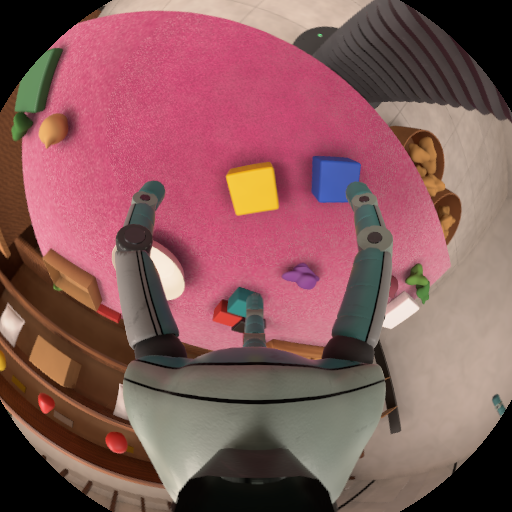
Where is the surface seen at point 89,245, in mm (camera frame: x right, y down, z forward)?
(-637, -40, 464)

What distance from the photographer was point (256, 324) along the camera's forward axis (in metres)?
0.147

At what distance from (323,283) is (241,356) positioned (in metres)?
0.612

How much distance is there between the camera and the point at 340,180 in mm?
297

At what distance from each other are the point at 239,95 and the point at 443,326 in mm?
3976

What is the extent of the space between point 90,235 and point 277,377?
2.400 feet

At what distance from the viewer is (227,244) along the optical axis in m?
0.475

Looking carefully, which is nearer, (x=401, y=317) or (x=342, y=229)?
(x=342, y=229)

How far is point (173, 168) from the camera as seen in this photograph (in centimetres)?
33.2

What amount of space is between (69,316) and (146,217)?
249.0 cm

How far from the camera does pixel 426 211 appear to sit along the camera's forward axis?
378mm

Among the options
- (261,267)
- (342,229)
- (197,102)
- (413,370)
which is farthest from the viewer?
(413,370)

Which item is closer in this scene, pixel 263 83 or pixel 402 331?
pixel 263 83

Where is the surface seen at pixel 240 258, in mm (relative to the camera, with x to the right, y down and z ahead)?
(-45, 7, 508)

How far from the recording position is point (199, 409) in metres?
0.020

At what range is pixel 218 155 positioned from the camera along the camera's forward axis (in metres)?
0.322

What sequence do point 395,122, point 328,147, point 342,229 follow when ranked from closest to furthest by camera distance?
point 328,147 < point 342,229 < point 395,122

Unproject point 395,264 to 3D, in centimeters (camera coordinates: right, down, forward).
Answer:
(53.7, 3.3, 53.3)

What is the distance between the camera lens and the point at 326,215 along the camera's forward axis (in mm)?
415

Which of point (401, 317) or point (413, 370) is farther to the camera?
point (413, 370)

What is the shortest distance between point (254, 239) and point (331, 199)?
22.2 cm

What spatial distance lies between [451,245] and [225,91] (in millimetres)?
3121

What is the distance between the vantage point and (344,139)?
11.35 inches
